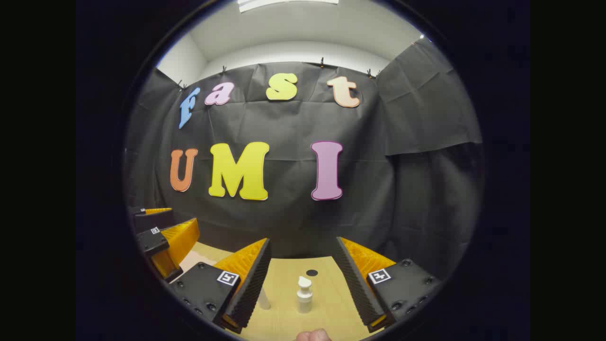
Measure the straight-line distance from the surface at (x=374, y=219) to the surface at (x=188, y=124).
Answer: ~123.0 centimeters
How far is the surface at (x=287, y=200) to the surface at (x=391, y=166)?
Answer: Close to 61.8 centimeters.
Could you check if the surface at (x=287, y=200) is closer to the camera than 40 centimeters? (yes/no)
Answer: no
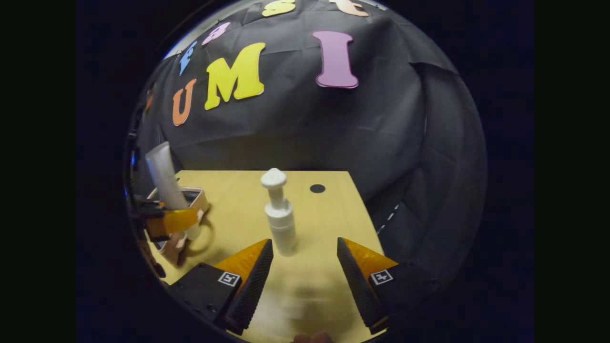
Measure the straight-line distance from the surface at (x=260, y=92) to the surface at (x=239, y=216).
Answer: ~54.1 centimeters
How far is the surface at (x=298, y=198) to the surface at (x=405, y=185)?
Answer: Close to 61.5 centimeters.
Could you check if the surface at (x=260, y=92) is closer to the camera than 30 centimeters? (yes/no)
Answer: no
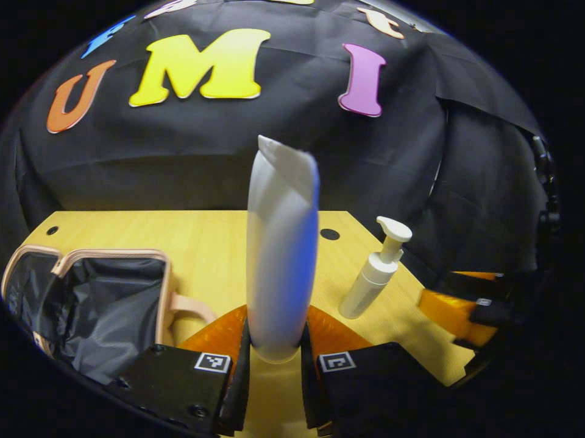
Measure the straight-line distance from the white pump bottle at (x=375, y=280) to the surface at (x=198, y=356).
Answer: ~20.1 centimeters
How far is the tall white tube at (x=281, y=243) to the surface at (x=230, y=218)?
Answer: Close to 41.9 centimeters.
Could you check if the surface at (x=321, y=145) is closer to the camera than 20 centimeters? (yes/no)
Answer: no
